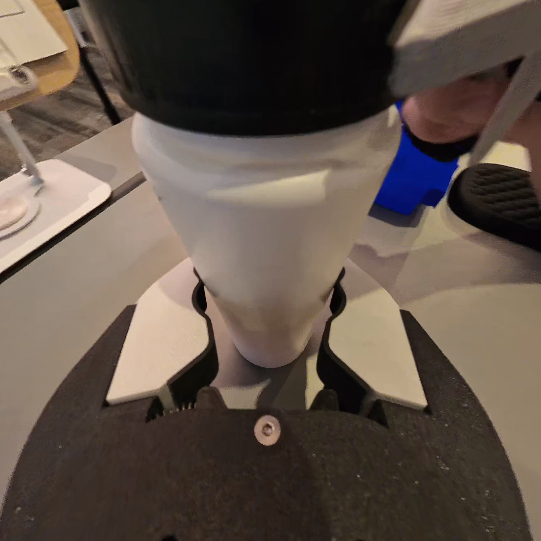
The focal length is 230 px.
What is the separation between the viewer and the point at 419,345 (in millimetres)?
74

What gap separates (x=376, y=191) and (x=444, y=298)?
0.23 meters

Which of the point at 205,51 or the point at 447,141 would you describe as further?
the point at 447,141

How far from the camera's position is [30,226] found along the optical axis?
0.934 feet

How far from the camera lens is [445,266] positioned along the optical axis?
0.25 meters

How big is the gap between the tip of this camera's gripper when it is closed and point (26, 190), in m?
0.39

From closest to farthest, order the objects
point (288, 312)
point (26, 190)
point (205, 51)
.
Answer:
point (205, 51)
point (288, 312)
point (26, 190)

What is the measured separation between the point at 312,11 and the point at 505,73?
0.09m

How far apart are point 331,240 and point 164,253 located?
24.7 centimetres

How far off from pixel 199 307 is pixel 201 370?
0.104 feet

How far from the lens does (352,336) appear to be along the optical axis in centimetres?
7.7

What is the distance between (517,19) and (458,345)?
0.25m

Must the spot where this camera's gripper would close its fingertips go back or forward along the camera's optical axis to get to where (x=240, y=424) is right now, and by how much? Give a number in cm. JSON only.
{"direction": "back", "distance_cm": 9.4}

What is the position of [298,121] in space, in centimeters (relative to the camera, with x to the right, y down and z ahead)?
(0.5, -2.5, 3.8)

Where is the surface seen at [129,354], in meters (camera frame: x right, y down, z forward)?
(-0.043, 0.026, 0.069)

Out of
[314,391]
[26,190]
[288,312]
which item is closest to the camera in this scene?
[288,312]

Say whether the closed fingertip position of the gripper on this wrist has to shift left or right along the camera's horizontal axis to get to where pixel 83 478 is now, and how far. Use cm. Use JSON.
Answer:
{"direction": "left", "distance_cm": 3.5}

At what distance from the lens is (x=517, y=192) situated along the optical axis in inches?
11.22

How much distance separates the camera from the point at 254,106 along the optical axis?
0.119ft

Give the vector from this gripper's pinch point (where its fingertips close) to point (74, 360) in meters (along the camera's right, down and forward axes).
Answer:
(-0.174, 0.088, 0.058)

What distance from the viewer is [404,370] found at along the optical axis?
2.62 inches

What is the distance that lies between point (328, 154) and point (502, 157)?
1.627 feet

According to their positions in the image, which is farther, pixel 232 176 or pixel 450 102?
pixel 450 102

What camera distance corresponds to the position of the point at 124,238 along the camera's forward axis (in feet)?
0.91

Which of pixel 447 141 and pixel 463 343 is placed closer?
pixel 447 141

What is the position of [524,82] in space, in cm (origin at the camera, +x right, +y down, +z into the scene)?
(5.1, -3.8, 4.6)

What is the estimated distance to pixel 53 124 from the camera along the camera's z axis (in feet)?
6.28
